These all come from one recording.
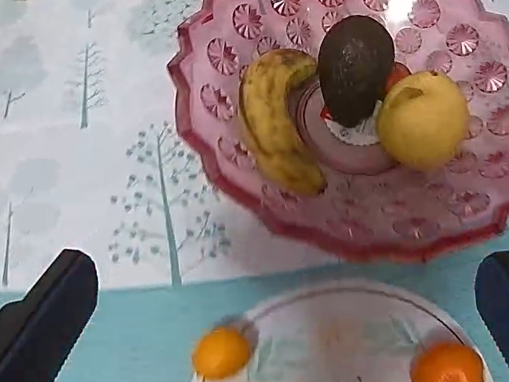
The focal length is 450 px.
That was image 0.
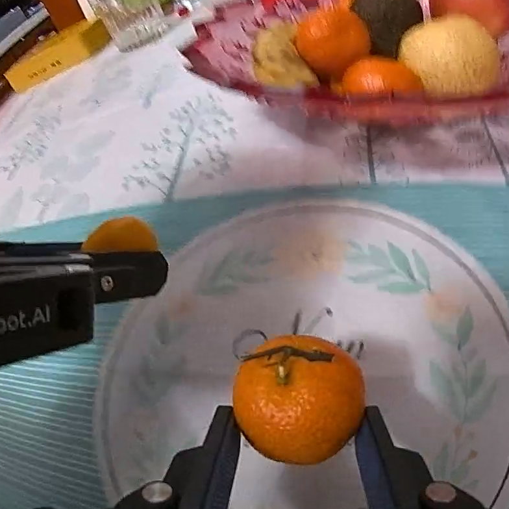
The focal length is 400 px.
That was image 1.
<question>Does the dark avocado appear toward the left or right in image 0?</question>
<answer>right</answer>
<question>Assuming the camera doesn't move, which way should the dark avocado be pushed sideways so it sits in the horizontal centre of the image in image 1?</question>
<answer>left</answer>
